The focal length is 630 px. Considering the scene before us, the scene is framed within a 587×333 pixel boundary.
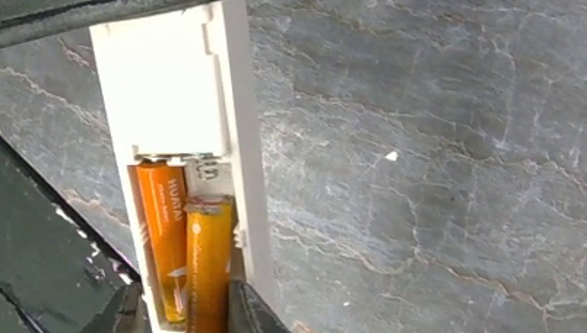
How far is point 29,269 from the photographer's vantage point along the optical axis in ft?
1.07

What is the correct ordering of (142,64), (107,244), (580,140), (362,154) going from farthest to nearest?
(107,244) > (362,154) > (580,140) > (142,64)

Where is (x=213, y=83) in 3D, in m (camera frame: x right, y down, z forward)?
(-0.016, -0.016, 0.126)

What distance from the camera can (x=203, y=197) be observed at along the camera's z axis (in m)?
0.14

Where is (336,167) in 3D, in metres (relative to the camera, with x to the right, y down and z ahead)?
(0.017, 0.001, 0.280)

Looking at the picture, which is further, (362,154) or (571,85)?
(362,154)

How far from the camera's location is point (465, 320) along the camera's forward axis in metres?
0.27

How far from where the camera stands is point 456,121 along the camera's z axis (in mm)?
266

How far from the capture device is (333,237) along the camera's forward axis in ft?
0.92

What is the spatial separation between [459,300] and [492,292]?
1.3 centimetres

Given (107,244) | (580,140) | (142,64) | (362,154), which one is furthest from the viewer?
(107,244)

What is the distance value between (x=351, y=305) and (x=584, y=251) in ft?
0.30

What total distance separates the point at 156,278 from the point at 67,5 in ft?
0.21

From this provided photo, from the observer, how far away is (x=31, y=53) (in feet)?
1.07

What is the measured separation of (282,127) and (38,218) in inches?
5.71

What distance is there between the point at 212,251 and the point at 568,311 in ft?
0.57

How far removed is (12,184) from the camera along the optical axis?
331mm

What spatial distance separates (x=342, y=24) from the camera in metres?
0.28

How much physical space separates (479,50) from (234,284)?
16.6 centimetres

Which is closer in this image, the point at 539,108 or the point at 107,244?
the point at 539,108

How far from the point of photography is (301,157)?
285 mm

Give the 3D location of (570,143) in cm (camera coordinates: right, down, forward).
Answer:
(10.1, -0.7, 25.5)

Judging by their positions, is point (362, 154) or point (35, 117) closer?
point (362, 154)
